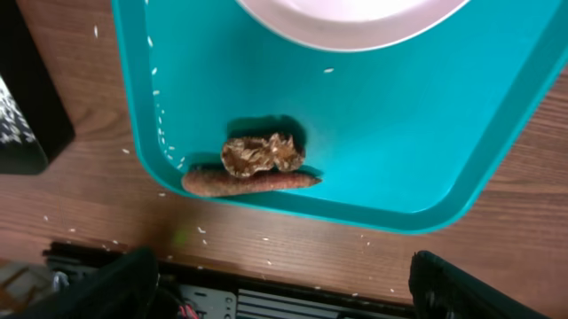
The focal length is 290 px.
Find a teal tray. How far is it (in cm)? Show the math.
Pixel: (409, 120)
Endpoints: (131, 116), (529, 116)
Size in pixels = 529 - 131 = 398 px
True size ≈ 30.5 cm
Depth = focal length * true size / size in pixels = 290 * 30.5 / 398 = 22.2 cm
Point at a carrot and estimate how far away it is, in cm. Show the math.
Pixel: (209, 182)
Endpoints: (182, 182), (318, 182)
Size in pixels = 318 - 182 = 136 px
True size ≈ 12.5 cm
Depth = focal length * true size / size in pixels = 290 * 12.5 / 136 = 26.7 cm
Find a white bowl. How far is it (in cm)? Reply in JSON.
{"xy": [343, 26], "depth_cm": 19.2}
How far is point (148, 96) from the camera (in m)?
0.24
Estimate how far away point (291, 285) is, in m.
0.37
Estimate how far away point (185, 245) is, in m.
0.35
